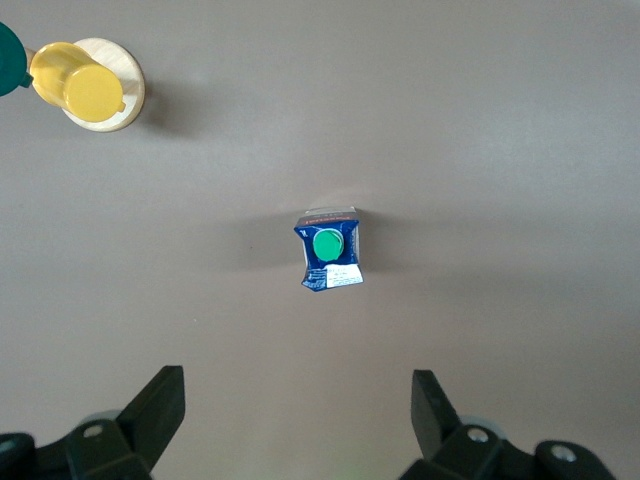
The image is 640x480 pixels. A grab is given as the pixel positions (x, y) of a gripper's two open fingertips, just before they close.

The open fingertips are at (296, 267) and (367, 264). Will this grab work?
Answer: Yes

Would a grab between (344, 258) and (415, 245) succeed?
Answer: No

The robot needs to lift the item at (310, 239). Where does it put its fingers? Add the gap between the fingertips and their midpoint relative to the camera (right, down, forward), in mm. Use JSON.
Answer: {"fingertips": [[296, 255], [367, 247]], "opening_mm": 80, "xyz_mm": [10, 8, 434]}

